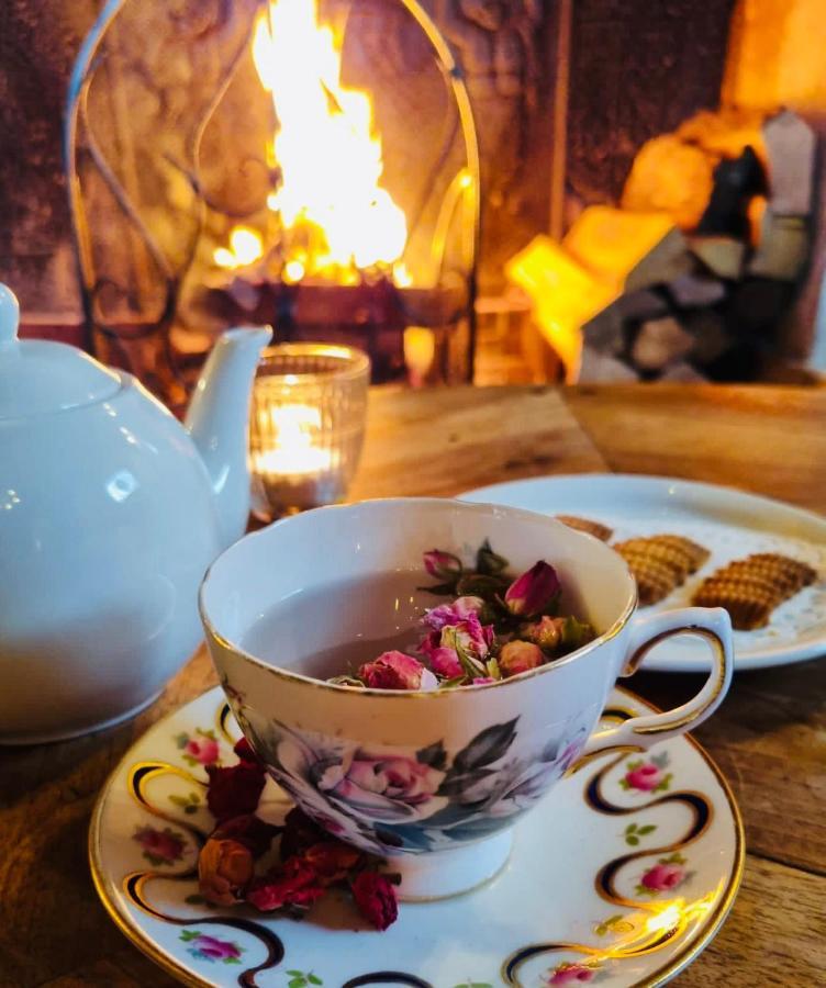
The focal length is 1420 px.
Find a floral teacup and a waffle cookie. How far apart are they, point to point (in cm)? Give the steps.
Floral teacup: at (442, 736), depth ≈ 32.5 cm
Waffle cookie: at (660, 563), depth ≈ 48.7 cm
Gap in the image plane ≈ 8.4 cm
Depth gap = 48.7 - 32.5 = 16.2 cm
Straight-line distance = sqrt(gap in the image plane^2 + depth gap^2) = sqrt(8.4^2 + 16.2^2) = 18.2 cm
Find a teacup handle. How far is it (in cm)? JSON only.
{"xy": [694, 706], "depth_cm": 35.7}
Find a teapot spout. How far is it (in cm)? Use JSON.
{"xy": [226, 423], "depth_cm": 45.2}
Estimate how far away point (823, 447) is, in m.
0.615
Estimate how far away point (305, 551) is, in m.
0.390
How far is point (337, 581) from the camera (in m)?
0.392
